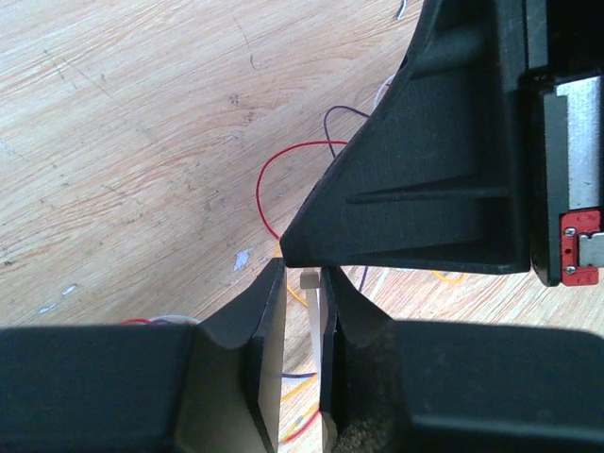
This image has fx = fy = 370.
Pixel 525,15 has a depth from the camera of 3.2 inches.
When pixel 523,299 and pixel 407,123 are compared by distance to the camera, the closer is pixel 407,123.
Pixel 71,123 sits 10.4 inches from the camera.
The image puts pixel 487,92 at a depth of 3.9 inches.
